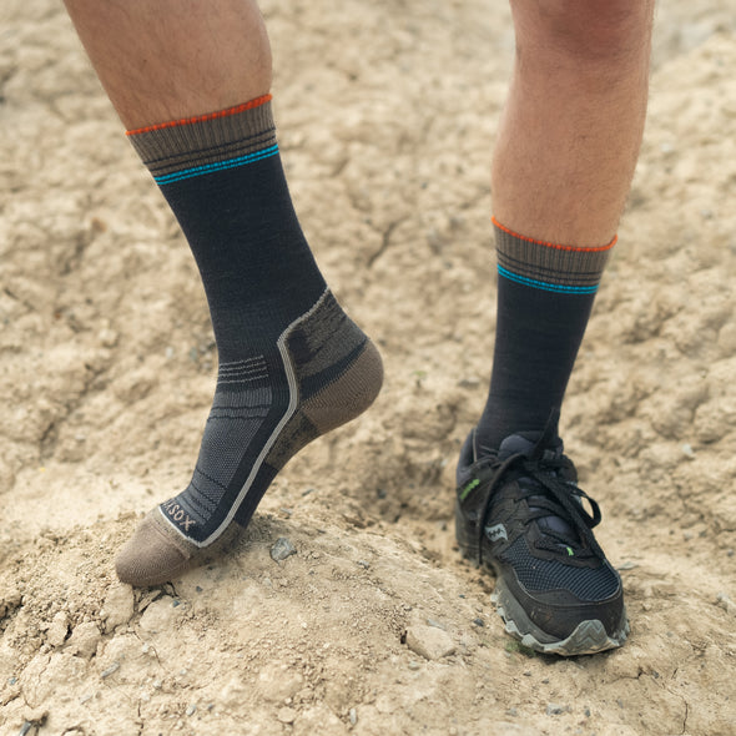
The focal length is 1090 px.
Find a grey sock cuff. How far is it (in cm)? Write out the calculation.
Position in the image: (206, 139)
Opposite edges: (137, 152), (275, 126)
Size in pixels = √((275 - 137)² + (152 - 126)²) = 140 px
True size ≈ 9.9 cm
Depth = focal length × true size / size in pixels = 1090 × 9.9 / 140 = 77.1 cm
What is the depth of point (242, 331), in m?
0.825
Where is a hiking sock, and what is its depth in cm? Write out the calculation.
Position in the image: (251, 328)
Opposite edges: (243, 523), (255, 100)
Size in pixels = √((255 - 243)² + (523 - 100)²) = 423 px
True size ≈ 32.3 cm
Depth = focal length × true size / size in pixels = 1090 × 32.3 / 423 = 83.2 cm
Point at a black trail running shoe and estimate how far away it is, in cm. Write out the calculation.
Position in the image: (538, 545)
Opposite edges: (473, 433), (590, 653)
Size in pixels = √((590 - 473)² + (653 - 433)²) = 249 px
True size ≈ 20.2 cm
Depth = focal length × true size / size in pixels = 1090 × 20.2 / 249 = 88.4 cm
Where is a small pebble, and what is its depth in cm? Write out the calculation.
Position in the image: (429, 641)
Opposite edges: (407, 635), (454, 650)
Size in pixels = √((454 - 407)² + (650 - 635)²) = 49 px
True size ≈ 3.8 cm
Depth = focal length × true size / size in pixels = 1090 × 3.8 / 49 = 84.5 cm
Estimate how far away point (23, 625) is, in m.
0.846
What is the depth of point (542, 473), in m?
0.908
